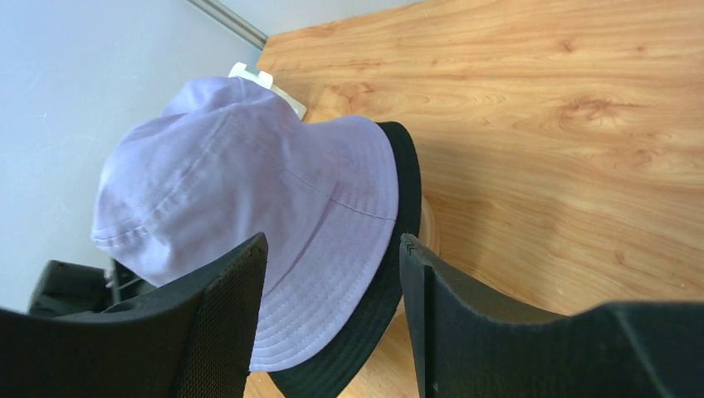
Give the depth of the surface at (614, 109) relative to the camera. 279 millimetres
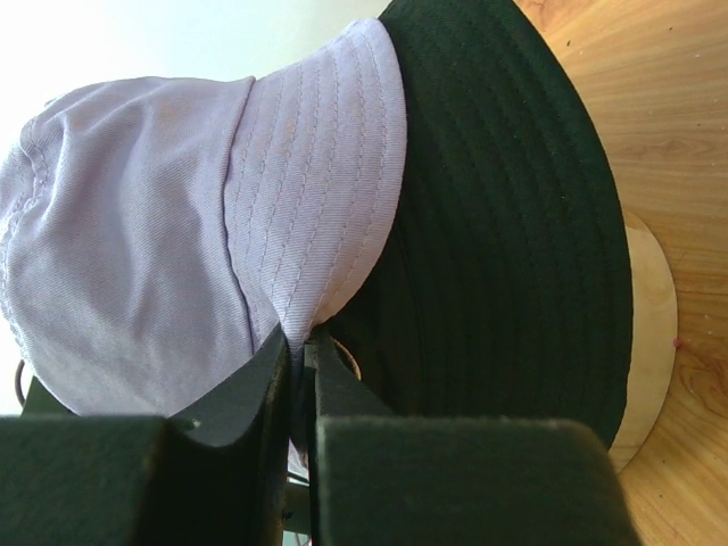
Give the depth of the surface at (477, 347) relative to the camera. 146 millimetres
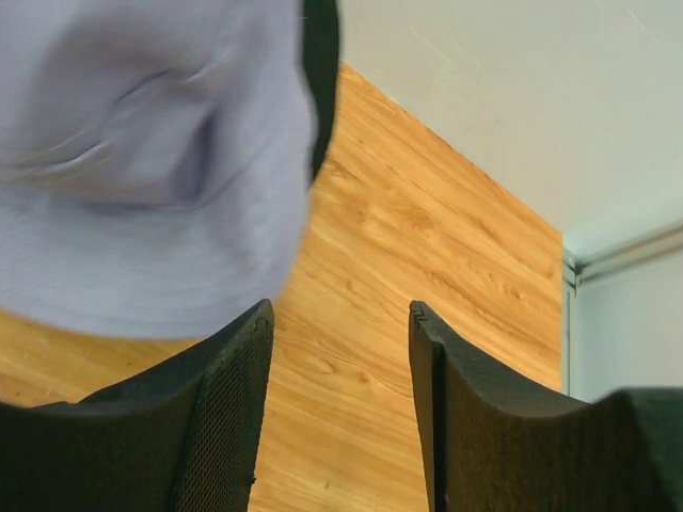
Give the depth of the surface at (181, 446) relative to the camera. 70 millimetres
